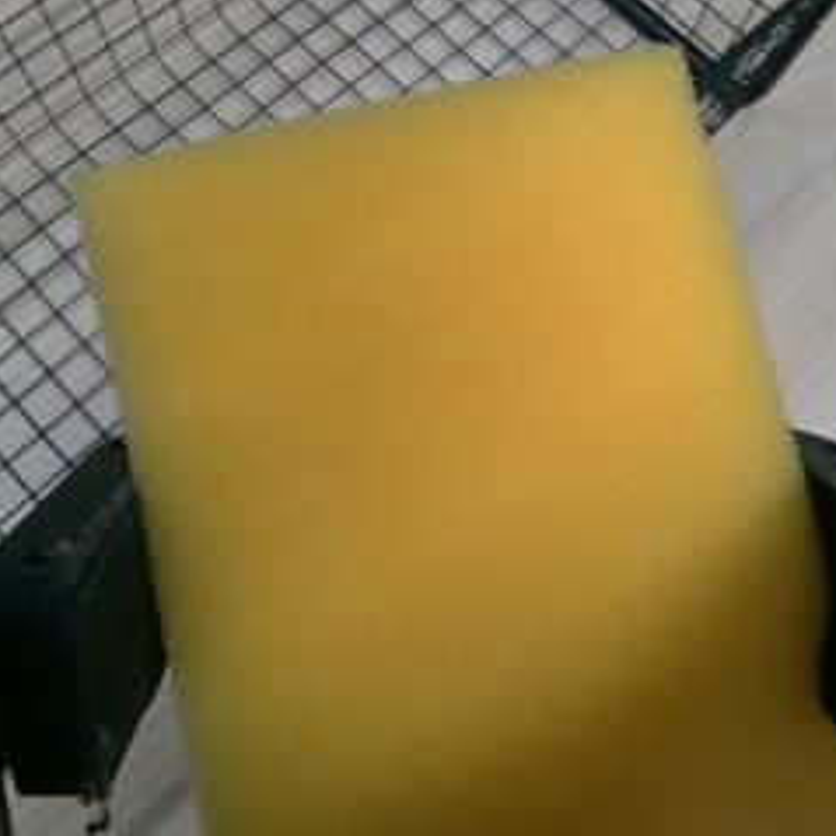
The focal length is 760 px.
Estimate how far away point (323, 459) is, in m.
0.075
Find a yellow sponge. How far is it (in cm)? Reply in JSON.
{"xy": [452, 456], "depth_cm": 7.5}
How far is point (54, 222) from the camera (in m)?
0.233
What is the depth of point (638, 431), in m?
0.076
